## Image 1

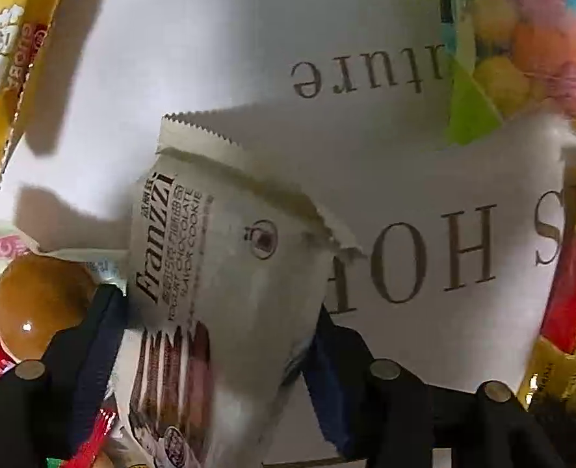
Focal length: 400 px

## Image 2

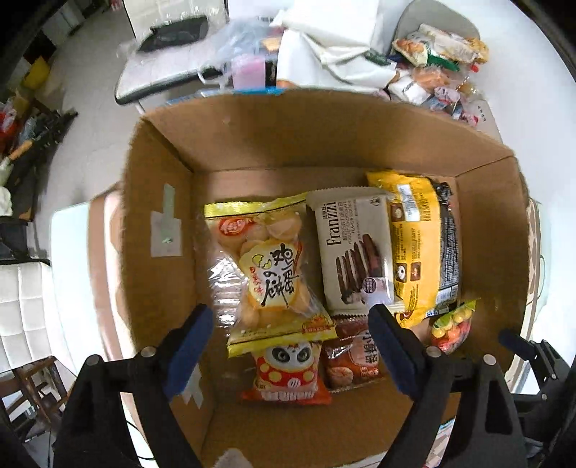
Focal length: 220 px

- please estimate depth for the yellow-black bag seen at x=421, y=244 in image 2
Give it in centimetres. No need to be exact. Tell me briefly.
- The camera is 18 cm from the yellow-black bag seen at x=421, y=244 in image 2.
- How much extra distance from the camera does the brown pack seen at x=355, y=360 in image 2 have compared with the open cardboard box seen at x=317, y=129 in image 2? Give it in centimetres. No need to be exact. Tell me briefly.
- 5 cm, approximately.
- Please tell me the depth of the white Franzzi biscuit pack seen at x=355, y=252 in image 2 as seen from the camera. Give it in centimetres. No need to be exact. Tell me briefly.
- 18 cm or so.
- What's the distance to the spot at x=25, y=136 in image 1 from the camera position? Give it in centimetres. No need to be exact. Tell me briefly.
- I'd say 11 cm.
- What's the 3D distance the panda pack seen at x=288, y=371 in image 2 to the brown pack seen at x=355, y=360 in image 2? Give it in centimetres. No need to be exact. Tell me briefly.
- Close to 7 cm.
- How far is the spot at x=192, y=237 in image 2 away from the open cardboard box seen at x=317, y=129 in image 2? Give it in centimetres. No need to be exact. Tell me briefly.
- approx 14 cm
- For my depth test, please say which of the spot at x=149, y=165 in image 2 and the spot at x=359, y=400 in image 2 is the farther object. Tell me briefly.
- The spot at x=359, y=400 in image 2 is more distant.
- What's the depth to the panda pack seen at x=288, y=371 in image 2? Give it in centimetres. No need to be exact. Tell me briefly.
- It's roughly 16 cm from the lens.
